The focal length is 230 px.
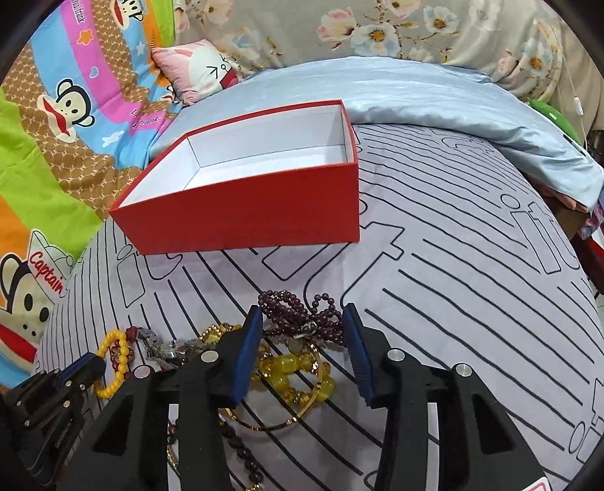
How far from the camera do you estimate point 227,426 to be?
4.01 inches

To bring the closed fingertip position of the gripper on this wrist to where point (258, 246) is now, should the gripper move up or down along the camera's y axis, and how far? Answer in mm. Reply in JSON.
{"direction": "up", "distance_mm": 43}

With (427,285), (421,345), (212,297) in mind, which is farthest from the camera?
(212,297)

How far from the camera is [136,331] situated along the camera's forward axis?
5.81 inches

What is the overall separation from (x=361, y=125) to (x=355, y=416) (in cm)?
37.3

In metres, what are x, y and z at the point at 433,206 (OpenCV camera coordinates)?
(0.116, -0.042, 0.183)

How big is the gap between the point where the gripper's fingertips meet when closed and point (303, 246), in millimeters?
67

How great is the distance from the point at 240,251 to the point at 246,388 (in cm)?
12.9

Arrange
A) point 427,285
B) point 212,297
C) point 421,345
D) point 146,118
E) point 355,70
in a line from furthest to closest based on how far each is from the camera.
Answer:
point 355,70 > point 146,118 > point 212,297 > point 427,285 > point 421,345

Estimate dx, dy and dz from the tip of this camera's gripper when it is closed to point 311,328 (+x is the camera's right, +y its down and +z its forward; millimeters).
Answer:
(3, 5, -4)

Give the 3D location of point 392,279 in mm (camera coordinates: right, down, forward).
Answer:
(59, 17, 147)

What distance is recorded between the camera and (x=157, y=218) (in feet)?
0.55

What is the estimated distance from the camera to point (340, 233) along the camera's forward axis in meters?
0.17

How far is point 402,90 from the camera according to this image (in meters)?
0.38

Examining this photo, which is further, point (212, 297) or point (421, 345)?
point (212, 297)

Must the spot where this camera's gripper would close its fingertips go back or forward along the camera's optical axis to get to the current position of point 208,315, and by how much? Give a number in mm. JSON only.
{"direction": "forward", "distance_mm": 26}

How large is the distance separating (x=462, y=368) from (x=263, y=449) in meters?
0.11

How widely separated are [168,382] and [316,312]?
9.6 centimetres

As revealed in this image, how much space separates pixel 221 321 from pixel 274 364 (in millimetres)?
55

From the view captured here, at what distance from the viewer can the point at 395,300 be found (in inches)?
5.41

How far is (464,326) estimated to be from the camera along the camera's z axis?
11.4cm

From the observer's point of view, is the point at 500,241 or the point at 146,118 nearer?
the point at 500,241

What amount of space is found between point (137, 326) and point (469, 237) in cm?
28.5

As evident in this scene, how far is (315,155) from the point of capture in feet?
0.91

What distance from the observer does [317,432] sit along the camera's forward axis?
3.79 inches

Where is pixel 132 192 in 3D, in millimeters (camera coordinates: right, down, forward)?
(-185, -67, 198)
